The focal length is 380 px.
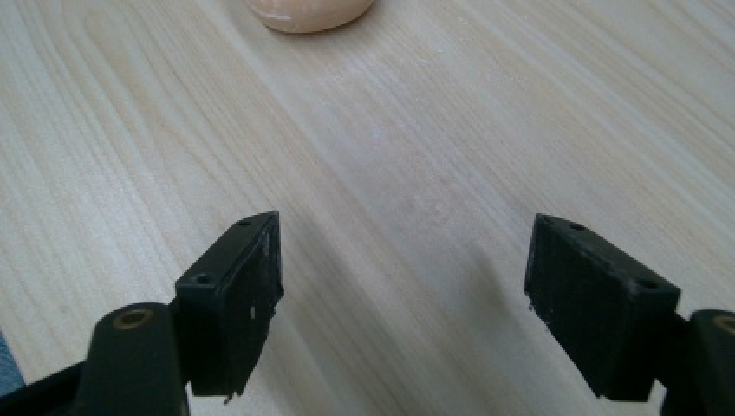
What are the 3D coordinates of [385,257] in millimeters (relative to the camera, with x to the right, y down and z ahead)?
(6, 16, 118)

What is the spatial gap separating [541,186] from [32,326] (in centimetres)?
16.5

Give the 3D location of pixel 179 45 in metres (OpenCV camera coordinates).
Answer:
(-0.070, -0.061, 0.140)

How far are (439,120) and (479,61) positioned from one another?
29mm

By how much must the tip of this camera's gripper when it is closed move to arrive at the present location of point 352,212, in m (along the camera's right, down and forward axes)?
(-0.013, -0.005, 0.010)

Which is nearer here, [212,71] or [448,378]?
[448,378]

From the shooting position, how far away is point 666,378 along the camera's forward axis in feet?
0.207

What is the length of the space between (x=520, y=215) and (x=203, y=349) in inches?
3.94

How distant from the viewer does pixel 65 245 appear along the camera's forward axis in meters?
0.119

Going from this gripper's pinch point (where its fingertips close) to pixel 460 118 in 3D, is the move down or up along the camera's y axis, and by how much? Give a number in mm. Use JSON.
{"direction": "up", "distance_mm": 38}

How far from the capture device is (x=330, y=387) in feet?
0.353

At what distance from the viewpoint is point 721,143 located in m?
0.129

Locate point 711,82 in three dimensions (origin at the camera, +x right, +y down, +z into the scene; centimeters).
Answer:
(12.5, -4.5, 13.6)

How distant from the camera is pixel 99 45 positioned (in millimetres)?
139

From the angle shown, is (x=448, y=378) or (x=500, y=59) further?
(x=500, y=59)

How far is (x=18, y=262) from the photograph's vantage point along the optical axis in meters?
0.117

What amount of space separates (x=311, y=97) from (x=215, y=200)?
0.159 ft

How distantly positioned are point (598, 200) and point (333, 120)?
0.093 metres

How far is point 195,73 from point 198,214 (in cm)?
5.4

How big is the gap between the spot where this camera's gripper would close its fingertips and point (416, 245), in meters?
0.011

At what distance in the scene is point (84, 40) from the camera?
14.0 cm

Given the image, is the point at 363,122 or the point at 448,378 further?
the point at 363,122

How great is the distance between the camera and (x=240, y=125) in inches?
5.15

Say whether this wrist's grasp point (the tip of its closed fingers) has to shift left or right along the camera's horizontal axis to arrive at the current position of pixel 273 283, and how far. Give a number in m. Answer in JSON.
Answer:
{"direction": "left", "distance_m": 0.030}

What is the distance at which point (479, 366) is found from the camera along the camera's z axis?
0.110 meters
